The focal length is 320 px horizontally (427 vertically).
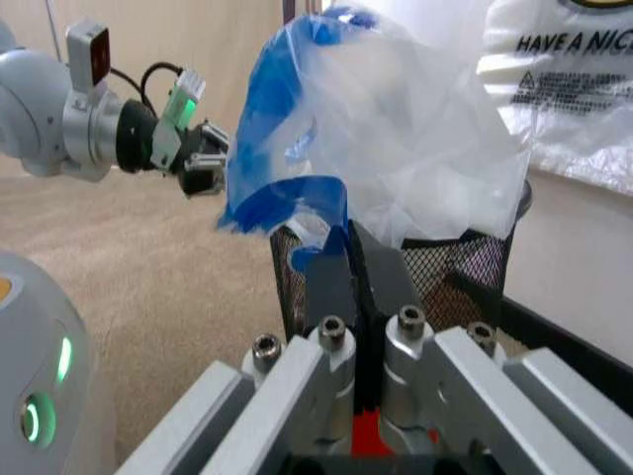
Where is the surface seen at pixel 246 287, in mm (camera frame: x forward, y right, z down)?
(762, -156, 83)

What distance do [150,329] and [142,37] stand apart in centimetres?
183.2

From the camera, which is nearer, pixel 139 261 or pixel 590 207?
pixel 590 207

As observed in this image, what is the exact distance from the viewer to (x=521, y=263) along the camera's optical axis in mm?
568

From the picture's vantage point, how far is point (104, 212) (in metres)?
1.229

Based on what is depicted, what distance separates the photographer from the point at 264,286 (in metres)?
0.765

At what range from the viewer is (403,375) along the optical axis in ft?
0.292

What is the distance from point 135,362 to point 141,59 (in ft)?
6.188

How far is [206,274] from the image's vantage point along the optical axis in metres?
0.814

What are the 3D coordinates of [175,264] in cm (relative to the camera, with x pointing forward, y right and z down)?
(86.6, -37.0, 4.9)

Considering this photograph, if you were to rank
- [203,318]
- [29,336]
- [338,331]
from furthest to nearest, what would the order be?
[203,318] → [29,336] → [338,331]

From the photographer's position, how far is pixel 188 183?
39.7 cm

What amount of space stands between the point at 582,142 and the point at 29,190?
201.2 centimetres

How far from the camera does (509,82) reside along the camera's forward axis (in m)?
0.490

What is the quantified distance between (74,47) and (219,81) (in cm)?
190.7

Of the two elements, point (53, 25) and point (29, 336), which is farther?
point (53, 25)

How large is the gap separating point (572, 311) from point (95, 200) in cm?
160.0

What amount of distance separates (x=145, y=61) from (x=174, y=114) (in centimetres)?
194.4

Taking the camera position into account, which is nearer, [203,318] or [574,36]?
[574,36]

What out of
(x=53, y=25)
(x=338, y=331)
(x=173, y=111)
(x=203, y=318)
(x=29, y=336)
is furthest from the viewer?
(x=53, y=25)

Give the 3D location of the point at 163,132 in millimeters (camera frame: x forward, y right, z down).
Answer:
(384, -179, -97)

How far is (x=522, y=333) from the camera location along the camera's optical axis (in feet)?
1.961

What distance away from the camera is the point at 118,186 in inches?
60.17
